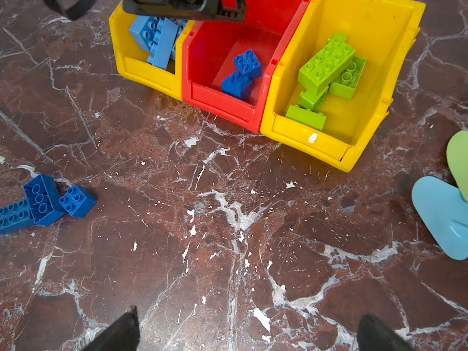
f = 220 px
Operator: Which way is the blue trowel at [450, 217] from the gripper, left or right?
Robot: right
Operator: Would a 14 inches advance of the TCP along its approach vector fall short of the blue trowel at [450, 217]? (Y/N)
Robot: N
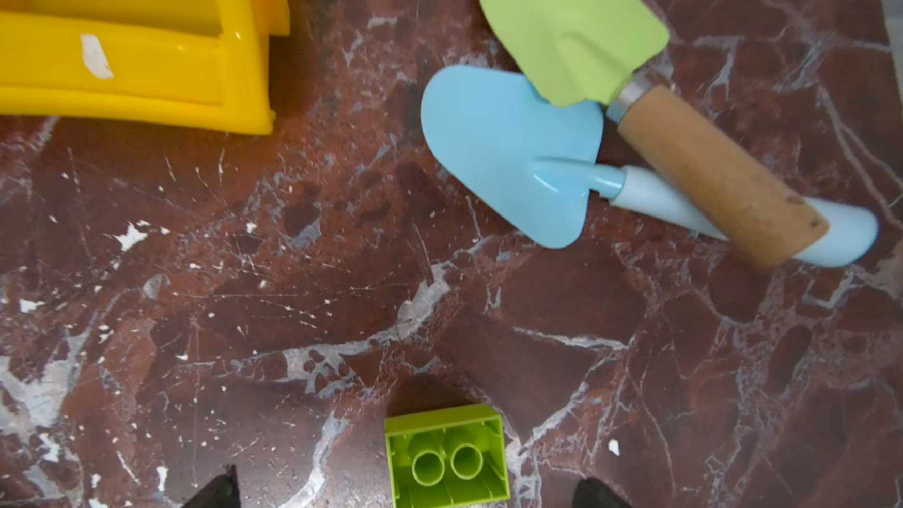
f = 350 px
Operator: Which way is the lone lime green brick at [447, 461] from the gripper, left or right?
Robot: right
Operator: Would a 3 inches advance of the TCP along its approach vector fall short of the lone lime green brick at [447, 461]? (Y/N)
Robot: N
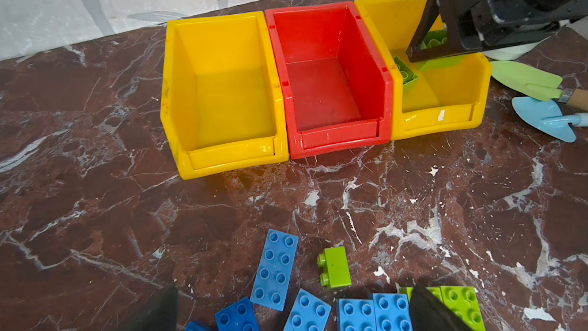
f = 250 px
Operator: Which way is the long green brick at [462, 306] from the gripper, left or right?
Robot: right
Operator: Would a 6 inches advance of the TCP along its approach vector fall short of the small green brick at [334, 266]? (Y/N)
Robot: N
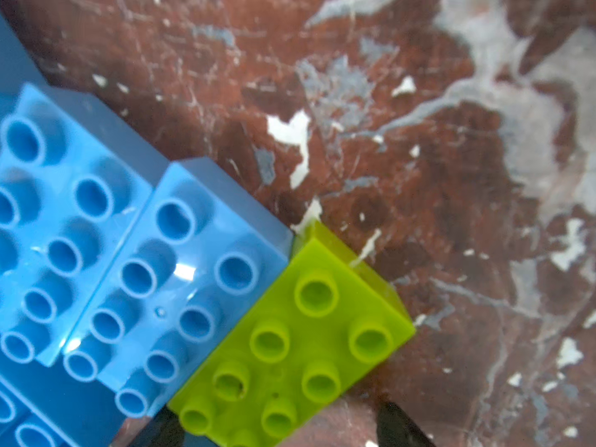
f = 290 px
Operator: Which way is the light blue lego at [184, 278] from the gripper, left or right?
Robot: left
